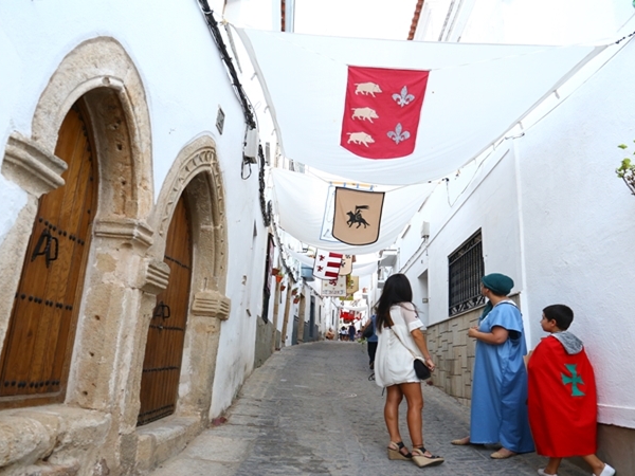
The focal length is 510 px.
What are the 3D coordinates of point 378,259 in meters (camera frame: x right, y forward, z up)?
(1.88, 15.67, -0.67)

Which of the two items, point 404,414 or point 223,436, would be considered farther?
point 404,414

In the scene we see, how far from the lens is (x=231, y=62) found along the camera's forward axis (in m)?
4.31

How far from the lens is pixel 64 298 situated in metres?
2.60

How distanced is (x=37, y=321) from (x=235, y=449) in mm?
1999

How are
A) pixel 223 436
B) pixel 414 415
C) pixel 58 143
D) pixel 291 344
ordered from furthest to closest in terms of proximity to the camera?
pixel 291 344 → pixel 223 436 → pixel 414 415 → pixel 58 143

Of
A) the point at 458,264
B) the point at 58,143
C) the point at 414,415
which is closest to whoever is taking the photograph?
the point at 58,143

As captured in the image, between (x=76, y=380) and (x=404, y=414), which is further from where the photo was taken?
(x=404, y=414)

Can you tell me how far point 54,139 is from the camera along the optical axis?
1966 millimetres

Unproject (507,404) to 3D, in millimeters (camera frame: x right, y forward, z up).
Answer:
(1403, 3753, -1232)

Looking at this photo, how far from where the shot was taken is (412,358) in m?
3.59

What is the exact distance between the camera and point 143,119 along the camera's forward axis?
2.73 m

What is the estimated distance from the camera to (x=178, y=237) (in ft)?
13.1

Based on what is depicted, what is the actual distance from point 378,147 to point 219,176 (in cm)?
145

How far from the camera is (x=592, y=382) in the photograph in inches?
129

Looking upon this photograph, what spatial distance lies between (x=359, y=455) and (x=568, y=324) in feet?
5.81

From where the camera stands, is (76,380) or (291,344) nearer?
(76,380)

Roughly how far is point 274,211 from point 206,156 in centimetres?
566

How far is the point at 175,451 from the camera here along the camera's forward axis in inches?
138

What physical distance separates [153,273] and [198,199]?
1.33m

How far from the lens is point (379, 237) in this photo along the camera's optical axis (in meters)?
8.09

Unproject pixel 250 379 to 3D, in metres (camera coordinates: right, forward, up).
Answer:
(-0.95, 7.16, -2.00)

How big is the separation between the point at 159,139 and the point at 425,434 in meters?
3.44
